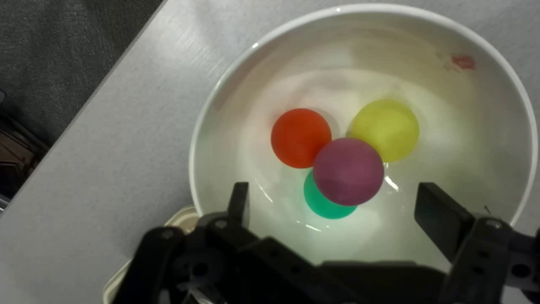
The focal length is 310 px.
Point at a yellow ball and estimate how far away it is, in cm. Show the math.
Position in the image: (387, 130)
Opposite edges: (361, 109), (415, 147)
Span in the image = √((415 - 361)² + (147 - 109)²) = 66 px
True span ≈ 4.4 cm
Depth = focal length · true span / span in the image = 310 · 4.4 / 66 = 20.7 cm
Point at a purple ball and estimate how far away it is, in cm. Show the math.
Position in the image: (348, 171)
Opposite edges: (323, 147), (373, 196)
Span in the image = √((373 - 323)² + (196 - 147)²) = 70 px
True span ≈ 4.2 cm
Depth = focal length · true span / span in the image = 310 · 4.2 / 70 = 18.6 cm
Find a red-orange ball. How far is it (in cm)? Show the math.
Position in the image: (301, 138)
Opposite edges: (280, 160), (317, 112)
Span in the image = √((317 - 280)² + (160 - 112)²) = 61 px
True span ≈ 4.1 cm
Depth = focal length · true span / span in the image = 310 · 4.1 / 61 = 20.8 cm
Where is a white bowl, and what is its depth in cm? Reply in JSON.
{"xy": [468, 122], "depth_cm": 17.7}
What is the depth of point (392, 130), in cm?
19.5
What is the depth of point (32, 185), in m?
0.286
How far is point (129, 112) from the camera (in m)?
0.248
